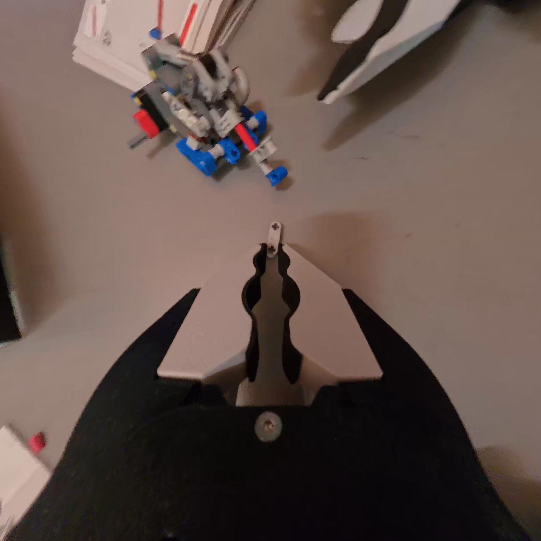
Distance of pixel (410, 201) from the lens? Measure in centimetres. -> About 16.1 cm
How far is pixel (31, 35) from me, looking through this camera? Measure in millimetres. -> About 183 mm
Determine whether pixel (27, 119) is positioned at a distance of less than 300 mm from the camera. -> Yes
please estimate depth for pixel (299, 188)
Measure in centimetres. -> About 16.5 cm
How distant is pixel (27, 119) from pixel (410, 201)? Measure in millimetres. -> About 296 mm
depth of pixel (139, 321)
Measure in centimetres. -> About 15.8 cm
